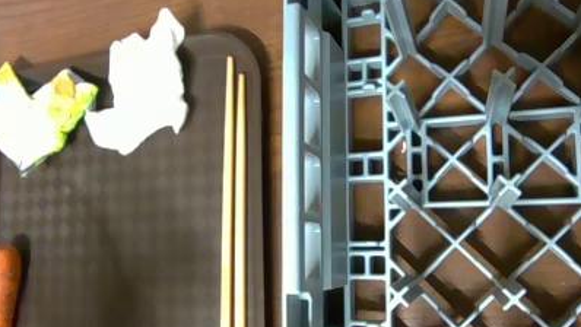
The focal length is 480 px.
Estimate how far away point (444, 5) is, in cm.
30.9
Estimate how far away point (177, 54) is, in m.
0.394
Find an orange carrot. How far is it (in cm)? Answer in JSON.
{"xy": [2, 264], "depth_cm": 42.0}
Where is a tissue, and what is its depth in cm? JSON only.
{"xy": [145, 70], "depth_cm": 38.1}
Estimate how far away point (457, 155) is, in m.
0.299
